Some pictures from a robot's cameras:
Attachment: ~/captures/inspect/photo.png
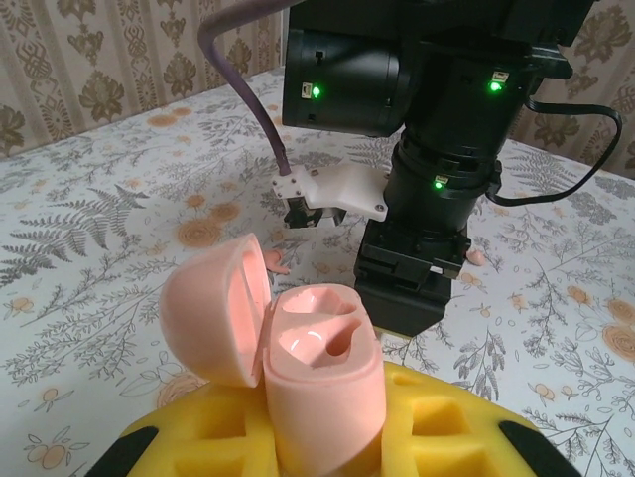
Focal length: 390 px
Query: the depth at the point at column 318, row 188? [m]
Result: 0.265 m
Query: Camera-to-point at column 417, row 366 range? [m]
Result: 0.294 m
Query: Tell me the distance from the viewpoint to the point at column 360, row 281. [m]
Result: 0.258 m
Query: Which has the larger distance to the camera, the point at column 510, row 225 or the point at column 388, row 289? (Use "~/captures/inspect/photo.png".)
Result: the point at column 510, row 225
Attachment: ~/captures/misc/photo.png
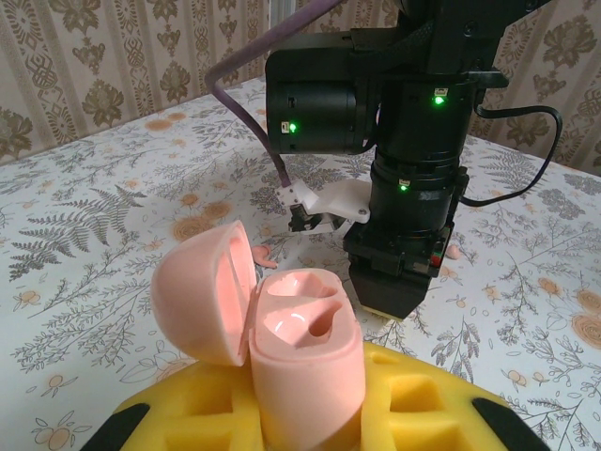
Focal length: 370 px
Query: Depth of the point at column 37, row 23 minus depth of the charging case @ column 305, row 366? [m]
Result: 0.402 m
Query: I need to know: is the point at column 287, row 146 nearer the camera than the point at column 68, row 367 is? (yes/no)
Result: yes
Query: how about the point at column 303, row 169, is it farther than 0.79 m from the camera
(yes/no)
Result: no
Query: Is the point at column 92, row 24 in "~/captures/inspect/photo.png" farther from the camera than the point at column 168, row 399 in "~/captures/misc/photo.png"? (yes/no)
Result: yes
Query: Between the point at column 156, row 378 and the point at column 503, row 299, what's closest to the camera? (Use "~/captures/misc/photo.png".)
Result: the point at column 156, row 378
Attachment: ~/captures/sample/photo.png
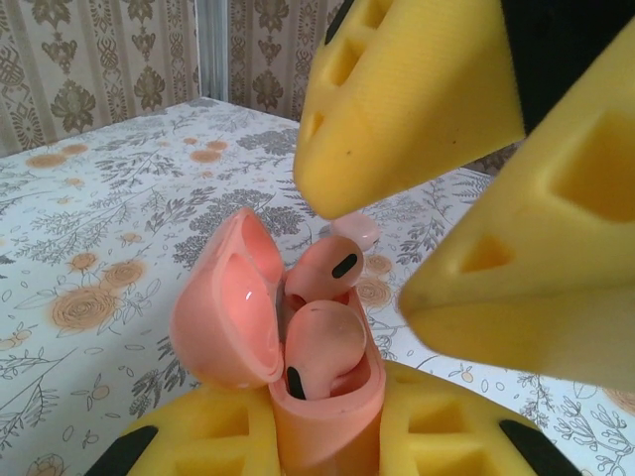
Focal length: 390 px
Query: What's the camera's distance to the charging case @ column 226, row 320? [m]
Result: 0.056 m
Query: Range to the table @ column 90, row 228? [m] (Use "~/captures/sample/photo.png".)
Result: 0.356 m
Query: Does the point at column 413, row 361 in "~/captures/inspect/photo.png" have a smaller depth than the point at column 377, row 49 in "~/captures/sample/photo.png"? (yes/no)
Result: no
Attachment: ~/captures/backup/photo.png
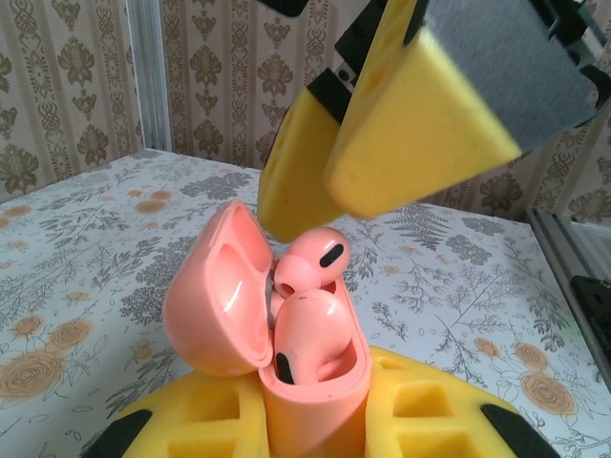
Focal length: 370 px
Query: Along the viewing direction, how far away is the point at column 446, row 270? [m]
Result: 0.444 m
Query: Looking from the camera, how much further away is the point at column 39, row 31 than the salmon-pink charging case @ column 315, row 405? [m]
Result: 0.467 m
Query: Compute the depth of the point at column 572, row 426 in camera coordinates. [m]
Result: 0.273 m
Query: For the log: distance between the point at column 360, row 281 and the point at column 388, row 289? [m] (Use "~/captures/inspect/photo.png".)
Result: 0.019 m
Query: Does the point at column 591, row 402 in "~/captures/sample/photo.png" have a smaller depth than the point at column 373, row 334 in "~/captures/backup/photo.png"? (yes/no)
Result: yes
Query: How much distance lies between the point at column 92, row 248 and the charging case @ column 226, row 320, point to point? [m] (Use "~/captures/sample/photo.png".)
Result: 0.335 m
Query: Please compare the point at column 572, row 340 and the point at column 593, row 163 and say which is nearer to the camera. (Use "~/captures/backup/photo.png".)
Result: the point at column 572, row 340
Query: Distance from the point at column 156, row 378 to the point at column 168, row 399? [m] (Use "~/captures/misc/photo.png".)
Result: 0.232 m
